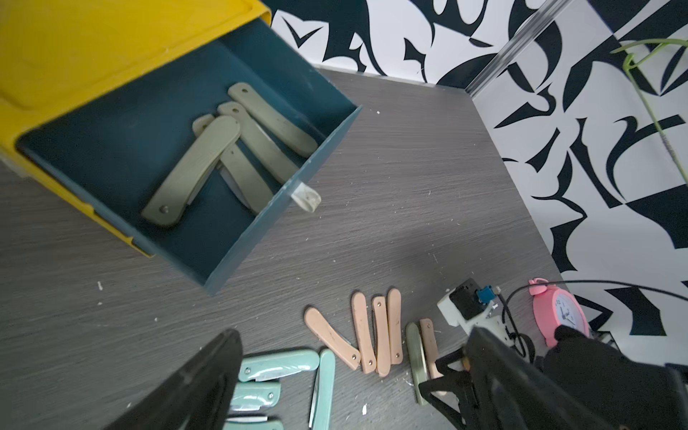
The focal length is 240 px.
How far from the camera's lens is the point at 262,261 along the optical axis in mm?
341

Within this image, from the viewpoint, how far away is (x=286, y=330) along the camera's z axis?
12.61 inches

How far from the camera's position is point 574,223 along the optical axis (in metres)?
0.626

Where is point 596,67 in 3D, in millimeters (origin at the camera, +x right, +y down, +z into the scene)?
(582, -310, 564)

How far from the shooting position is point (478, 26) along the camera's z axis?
24.75 inches

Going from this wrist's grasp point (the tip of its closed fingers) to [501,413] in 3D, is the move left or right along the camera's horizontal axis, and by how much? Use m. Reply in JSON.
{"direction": "right", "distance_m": 0.049}

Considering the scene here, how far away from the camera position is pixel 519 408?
2.71 inches

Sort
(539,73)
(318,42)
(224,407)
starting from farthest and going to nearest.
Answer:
1. (539,73)
2. (318,42)
3. (224,407)

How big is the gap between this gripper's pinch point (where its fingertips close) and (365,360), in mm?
288

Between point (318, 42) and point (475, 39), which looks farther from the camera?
point (475, 39)

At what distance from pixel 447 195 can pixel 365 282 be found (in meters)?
0.292

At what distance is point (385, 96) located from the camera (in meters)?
0.608

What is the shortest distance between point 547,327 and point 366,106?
1.926ft

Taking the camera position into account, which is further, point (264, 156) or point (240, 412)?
point (240, 412)

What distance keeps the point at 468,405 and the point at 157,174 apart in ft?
1.170

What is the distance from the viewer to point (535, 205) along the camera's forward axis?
0.694 m

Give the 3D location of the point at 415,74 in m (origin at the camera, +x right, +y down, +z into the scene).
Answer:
(0.192, -0.364, 0.703)

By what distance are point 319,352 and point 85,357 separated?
0.245 meters

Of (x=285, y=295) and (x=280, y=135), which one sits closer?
(x=280, y=135)

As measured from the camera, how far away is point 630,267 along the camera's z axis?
54.9 centimetres

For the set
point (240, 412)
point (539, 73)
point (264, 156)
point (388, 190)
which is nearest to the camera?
point (264, 156)

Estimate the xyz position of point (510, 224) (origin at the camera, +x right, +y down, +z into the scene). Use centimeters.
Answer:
(40.5, 4.0, 60.7)

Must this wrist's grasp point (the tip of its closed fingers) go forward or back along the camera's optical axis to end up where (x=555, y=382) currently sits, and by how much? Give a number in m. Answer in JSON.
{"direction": "forward", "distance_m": 0.080}

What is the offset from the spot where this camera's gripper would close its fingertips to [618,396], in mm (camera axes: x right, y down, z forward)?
(171, 62, 57)

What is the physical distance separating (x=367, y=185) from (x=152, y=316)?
36.3 centimetres

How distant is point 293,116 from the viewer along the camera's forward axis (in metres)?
0.261

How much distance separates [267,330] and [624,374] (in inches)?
12.96
